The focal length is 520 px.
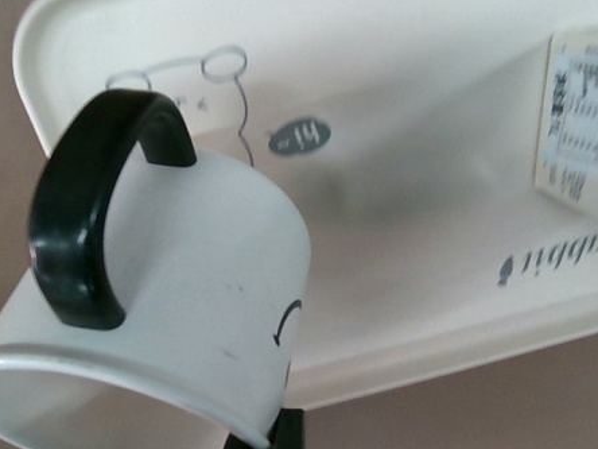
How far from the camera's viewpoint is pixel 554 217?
10.34 inches

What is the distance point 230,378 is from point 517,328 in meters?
0.212

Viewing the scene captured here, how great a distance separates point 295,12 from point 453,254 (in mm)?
138

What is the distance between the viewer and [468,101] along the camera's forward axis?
236 mm

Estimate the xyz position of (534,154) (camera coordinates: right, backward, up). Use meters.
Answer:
(0.113, -0.250, 0.034)

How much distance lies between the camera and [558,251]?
0.270 meters

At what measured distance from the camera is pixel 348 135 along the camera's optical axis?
235 mm

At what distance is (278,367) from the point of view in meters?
0.139

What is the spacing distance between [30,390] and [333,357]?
0.164 meters

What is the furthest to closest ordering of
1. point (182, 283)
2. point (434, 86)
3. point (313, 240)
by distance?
point (313, 240)
point (434, 86)
point (182, 283)

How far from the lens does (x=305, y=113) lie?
9.04 inches

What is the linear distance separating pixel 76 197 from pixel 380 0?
0.547ft

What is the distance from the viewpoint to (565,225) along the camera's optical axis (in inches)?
10.43

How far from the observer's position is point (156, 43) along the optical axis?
0.697ft

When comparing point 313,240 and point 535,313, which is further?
point 535,313

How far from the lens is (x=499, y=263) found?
0.882 ft

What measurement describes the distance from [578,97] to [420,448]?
214mm

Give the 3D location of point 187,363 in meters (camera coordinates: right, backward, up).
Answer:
(-0.024, -0.114, -0.031)

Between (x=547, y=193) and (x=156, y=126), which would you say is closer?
(x=156, y=126)

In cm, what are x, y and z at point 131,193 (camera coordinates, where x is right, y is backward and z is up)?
(-4.2, -13.2, 0.8)

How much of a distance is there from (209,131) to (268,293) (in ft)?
0.361

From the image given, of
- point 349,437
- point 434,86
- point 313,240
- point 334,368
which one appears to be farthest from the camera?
point 349,437
